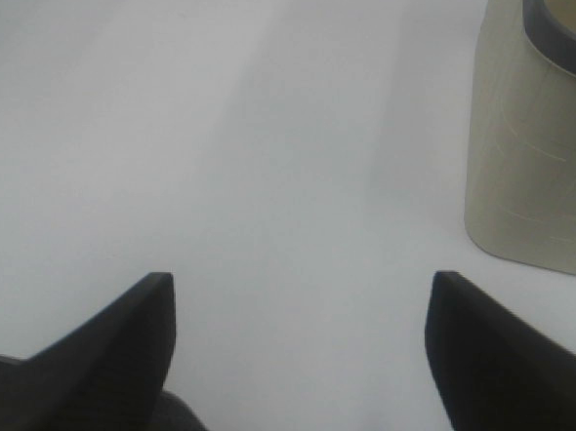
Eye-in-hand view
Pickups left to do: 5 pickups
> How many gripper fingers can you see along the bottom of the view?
There are two gripper fingers in view.
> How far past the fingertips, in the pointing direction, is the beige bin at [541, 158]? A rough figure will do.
about 19 cm
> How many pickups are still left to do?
5 pickups.
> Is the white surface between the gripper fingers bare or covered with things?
Bare.
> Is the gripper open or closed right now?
It's open.
